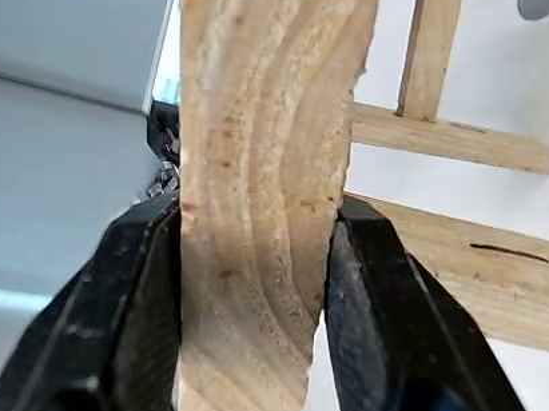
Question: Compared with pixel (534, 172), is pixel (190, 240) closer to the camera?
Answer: yes

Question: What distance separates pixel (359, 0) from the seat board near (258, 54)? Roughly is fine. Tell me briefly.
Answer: Around 19 millimeters, point to point.

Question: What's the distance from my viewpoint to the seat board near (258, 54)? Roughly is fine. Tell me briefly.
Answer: The camera is 69 millimeters from the seat board near (258, 54).

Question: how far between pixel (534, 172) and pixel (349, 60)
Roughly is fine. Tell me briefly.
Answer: The distance is about 292 millimeters.

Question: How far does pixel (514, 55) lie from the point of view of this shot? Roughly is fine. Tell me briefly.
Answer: I'd estimate 358 millimeters.

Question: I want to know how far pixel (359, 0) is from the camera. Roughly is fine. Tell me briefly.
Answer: About 69 millimeters from the camera.

